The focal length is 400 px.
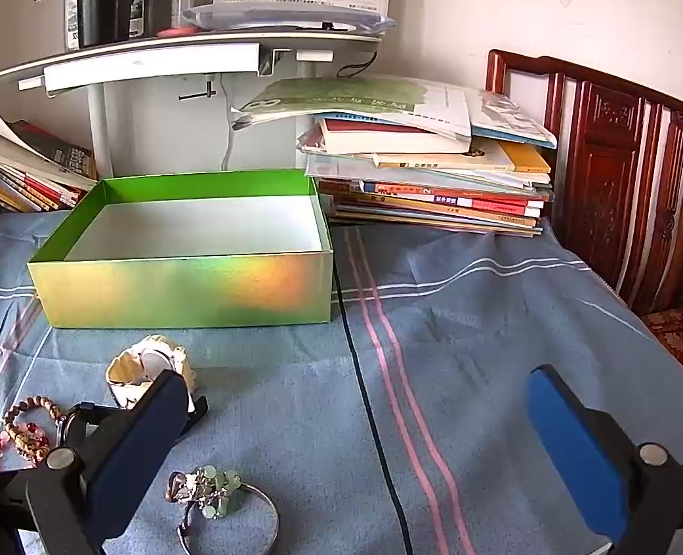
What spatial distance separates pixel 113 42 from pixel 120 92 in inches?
10.24

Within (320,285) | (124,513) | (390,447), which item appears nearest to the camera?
(124,513)

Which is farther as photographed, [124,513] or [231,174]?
[231,174]

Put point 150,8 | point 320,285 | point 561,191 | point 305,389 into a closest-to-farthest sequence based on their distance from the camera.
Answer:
point 305,389
point 320,285
point 150,8
point 561,191

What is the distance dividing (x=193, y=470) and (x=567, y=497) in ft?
0.794

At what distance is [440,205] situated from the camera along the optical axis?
0.500m

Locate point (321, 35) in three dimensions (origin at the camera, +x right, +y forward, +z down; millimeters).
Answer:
(-22, 340, -232)

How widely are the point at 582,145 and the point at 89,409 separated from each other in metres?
0.890

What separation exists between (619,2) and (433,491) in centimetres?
95.5

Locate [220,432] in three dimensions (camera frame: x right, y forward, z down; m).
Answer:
(-0.083, 0.254, 0.106)

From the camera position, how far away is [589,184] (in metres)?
0.735

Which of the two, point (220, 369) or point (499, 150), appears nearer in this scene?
point (220, 369)

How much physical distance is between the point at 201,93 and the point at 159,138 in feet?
0.366

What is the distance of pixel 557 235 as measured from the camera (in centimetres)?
78.9

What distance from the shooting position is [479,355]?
327 mm

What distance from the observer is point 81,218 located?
38.4 centimetres

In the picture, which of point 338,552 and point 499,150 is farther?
point 499,150

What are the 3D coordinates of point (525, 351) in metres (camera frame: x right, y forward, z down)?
(0.162, 0.329, 0.068)

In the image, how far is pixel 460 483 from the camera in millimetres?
224

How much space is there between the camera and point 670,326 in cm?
87.5

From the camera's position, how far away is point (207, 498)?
0.204 metres

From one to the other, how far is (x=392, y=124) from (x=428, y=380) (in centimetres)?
28.8

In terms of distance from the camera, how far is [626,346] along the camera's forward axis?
1.076 ft
